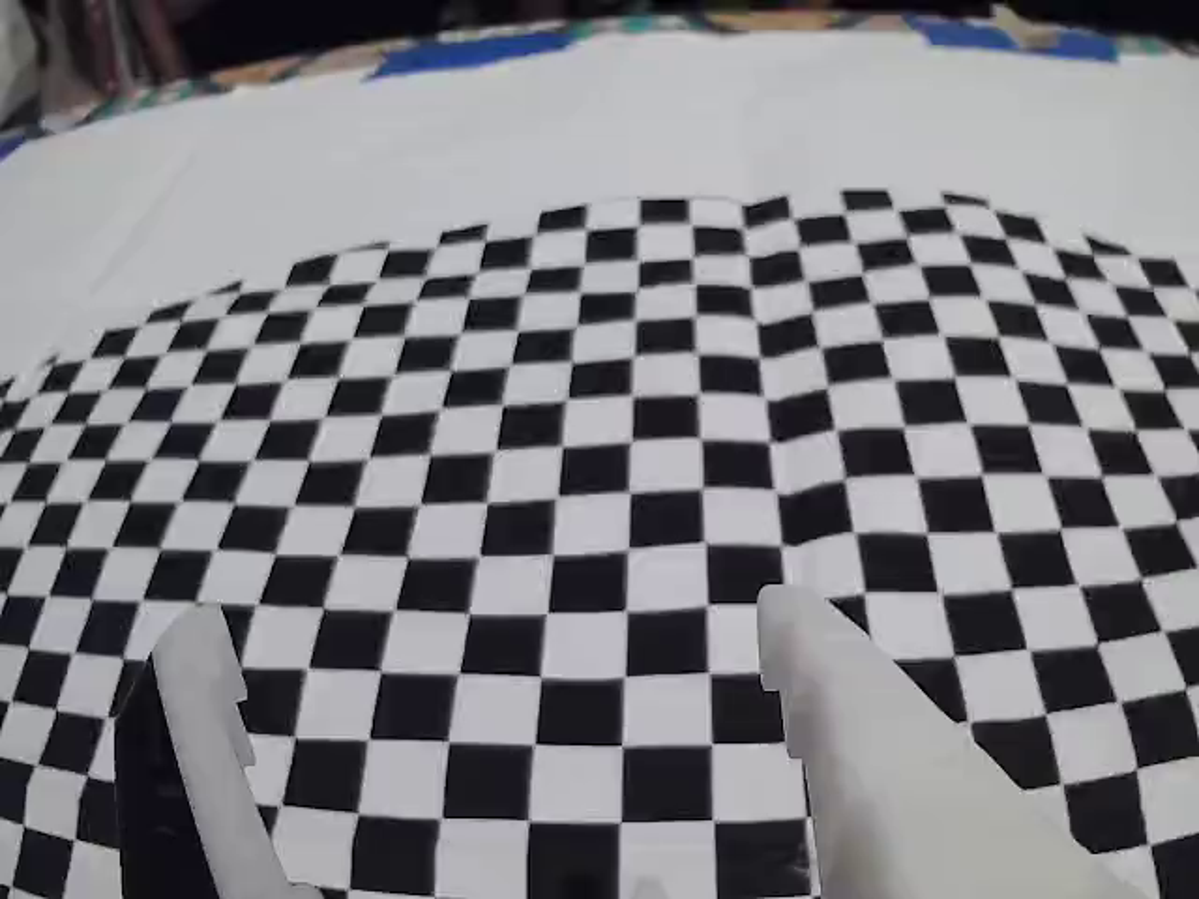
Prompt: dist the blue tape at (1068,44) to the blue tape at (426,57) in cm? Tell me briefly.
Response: Straight line: 38.8cm.

